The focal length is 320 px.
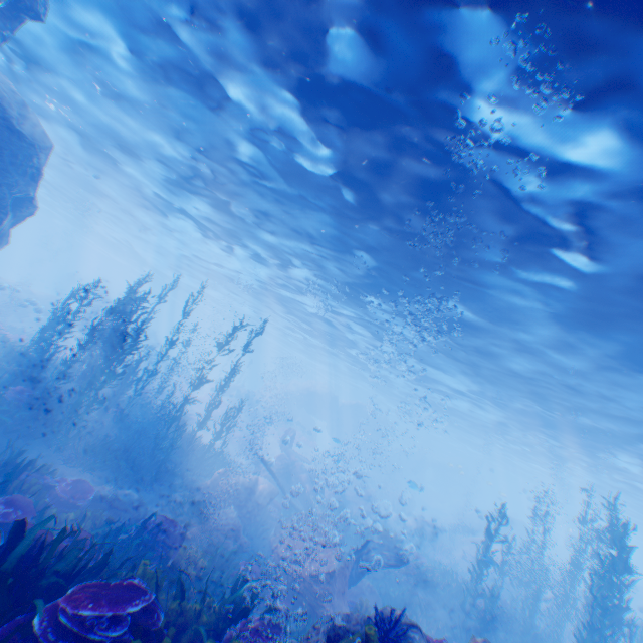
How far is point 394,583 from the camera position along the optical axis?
16062 millimetres

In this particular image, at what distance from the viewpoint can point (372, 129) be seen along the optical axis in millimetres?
8562

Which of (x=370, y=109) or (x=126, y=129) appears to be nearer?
(x=370, y=109)

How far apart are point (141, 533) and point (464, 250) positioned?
13.0m

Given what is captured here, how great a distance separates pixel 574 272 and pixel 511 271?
1.70 m

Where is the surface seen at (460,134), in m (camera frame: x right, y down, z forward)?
(3.25, -4.38, 7.52)

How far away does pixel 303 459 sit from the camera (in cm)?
2559

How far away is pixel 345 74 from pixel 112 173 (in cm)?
2029

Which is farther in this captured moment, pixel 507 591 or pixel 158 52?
pixel 507 591

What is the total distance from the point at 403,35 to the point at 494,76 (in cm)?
196

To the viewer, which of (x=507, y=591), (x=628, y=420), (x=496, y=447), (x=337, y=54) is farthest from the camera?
(x=496, y=447)

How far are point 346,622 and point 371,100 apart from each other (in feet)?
34.8

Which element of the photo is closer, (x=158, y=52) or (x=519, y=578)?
(x=158, y=52)

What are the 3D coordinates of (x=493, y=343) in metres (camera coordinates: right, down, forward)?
(8.67, 1.09, 16.17)

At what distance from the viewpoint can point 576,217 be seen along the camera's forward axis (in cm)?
796

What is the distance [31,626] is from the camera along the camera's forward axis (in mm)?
3871

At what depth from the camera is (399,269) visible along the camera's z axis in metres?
14.3

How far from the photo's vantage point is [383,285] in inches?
650

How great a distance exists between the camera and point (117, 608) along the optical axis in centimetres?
390

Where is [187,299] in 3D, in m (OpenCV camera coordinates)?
(-27.53, -4.43, 66.00)

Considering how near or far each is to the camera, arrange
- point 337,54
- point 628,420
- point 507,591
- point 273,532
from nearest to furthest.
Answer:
point 337,54
point 273,532
point 628,420
point 507,591

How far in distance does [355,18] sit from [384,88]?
144cm

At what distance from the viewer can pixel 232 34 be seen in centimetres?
810
